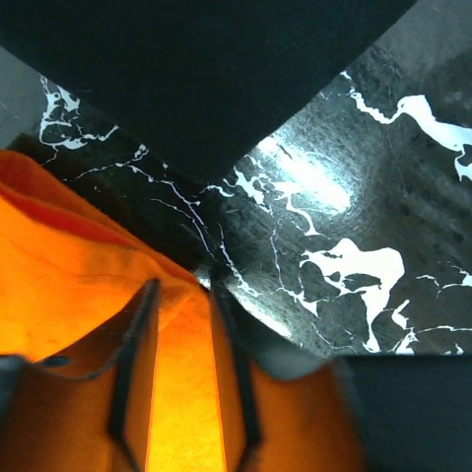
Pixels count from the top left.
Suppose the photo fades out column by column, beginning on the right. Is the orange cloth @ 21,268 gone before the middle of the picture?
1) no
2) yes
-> 1
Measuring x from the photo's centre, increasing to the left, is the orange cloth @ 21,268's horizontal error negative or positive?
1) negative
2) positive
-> 2
